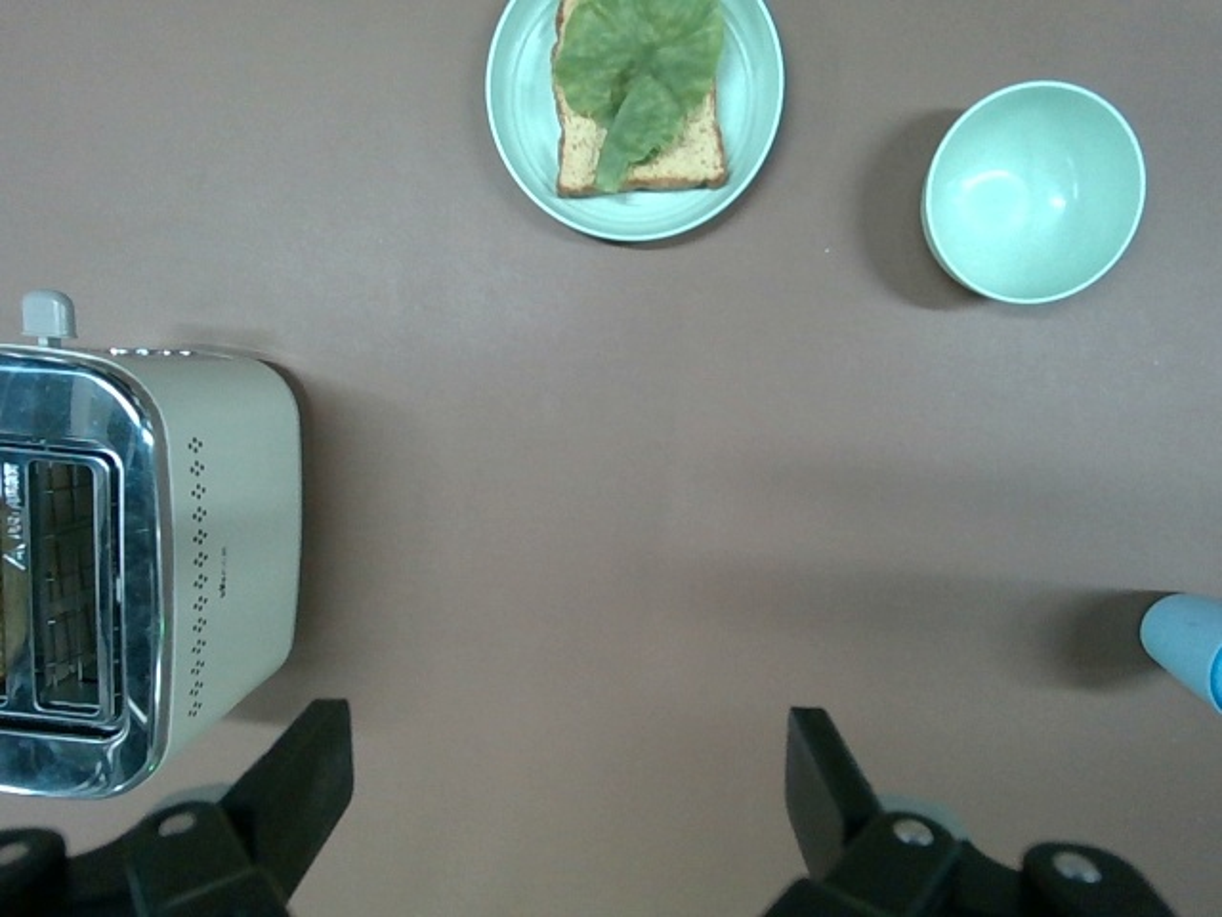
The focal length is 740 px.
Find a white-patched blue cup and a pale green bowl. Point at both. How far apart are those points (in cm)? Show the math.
White-patched blue cup: at (1180, 625), depth ≈ 50.6 cm
Pale green bowl: at (1033, 201), depth ≈ 50.0 cm
Offset in the image plane ≈ 30.9 cm
Depth offset = 50.6 − 50.0 = 0.6 cm
Total distance = √(offset in the image plane² + depth offset²) = √(30.9² + 0.6²) = 30.9 cm
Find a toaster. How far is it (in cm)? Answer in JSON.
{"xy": [149, 459], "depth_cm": 38.8}
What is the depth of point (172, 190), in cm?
53.5
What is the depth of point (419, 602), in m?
0.572
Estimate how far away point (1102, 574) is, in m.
0.548
